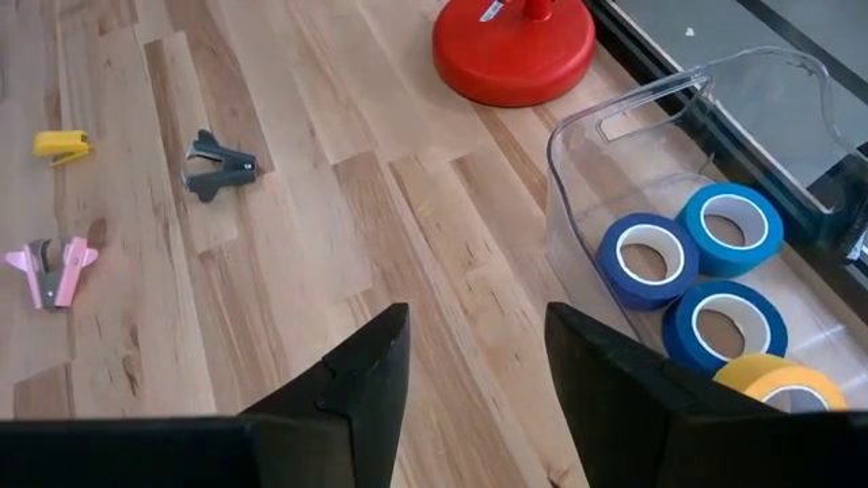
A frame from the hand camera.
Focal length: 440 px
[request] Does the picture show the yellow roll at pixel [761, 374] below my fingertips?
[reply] Yep.
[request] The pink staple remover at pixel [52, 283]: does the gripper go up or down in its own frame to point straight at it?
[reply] To aim directly at the pink staple remover at pixel [52, 283], the end effector must shift, in its own frame, down.
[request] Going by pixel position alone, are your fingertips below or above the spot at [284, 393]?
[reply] In the picture, the fingertips are above the spot at [284, 393].
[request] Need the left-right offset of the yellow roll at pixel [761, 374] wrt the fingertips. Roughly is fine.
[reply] My estimate is 15cm right.
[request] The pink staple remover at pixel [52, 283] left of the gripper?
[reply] yep
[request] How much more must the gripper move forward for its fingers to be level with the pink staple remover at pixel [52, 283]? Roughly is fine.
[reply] The pink staple remover at pixel [52, 283] is 20cm ahead.
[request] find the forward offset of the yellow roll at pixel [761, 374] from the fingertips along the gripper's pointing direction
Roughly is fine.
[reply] 9cm from the fingertips.
